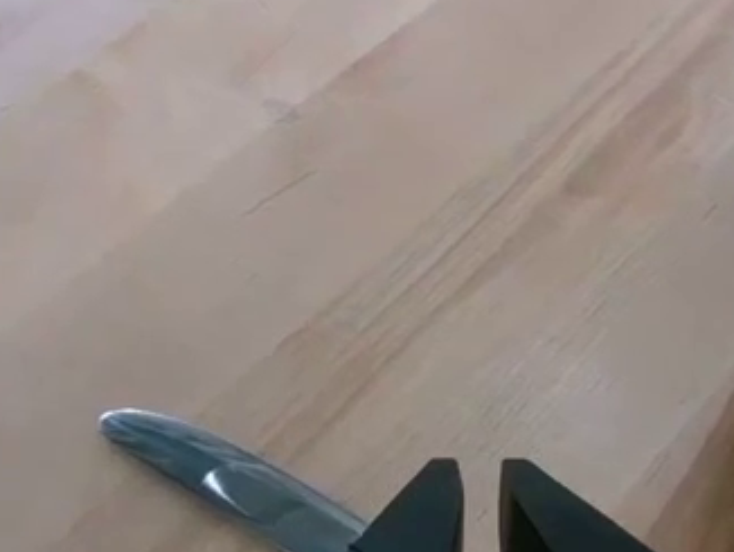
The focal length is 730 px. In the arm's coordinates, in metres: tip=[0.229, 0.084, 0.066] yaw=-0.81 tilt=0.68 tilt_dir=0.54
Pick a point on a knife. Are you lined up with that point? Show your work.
Knife: pixel (239, 494)
Going straight down, the gripper lands at: (413, 540)
Offset right in the picture ≈ -0.041 m
Offset up in the picture ≈ 0.010 m
Picture right, in the arm's axes = (cos(yaw), sin(yaw)) = (cos(-0.81), sin(-0.81)) = (0.689, -0.724)
Picture up, in the arm's axes = (-sin(yaw), cos(yaw)) = (0.724, 0.689)
Move = offset right · picture right + offset up · picture up = -0.041 · (0.689, -0.724) + 0.010 · (0.724, 0.689) = (-0.021, 0.037) m
Goal = tip + move = (0.229, 0.084) + (-0.021, 0.037) = (0.208, 0.121) m
Distance to move = √((-0.021)² + 0.037²) = 0.043 m
Lined up (within 0.02 m)? 0.043 ≥ 0.02, so no
